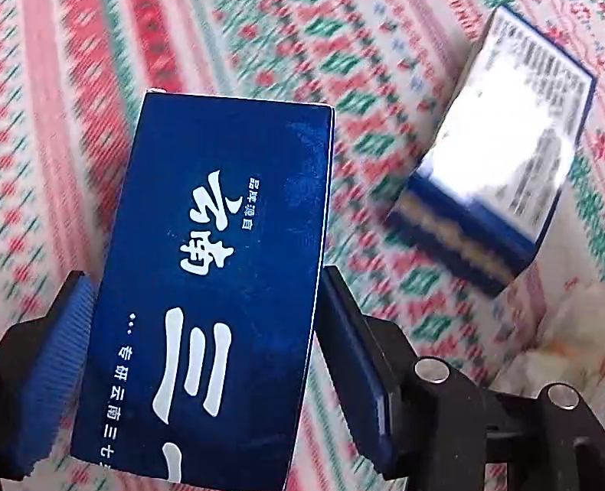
how far between the point at <102, 242> and the blue box at <214, 294>
Measure in cm. A rough figure will do. 7 centimetres.
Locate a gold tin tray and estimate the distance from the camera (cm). The camera can't see the gold tin tray from here.
How far does the camera sit from the point at <414, 147>? Measure in cm. A rough figure will do. 17 centimetres.
Would the point at <99, 187> be farther from the viewpoint than the point at <219, 304>? Yes.
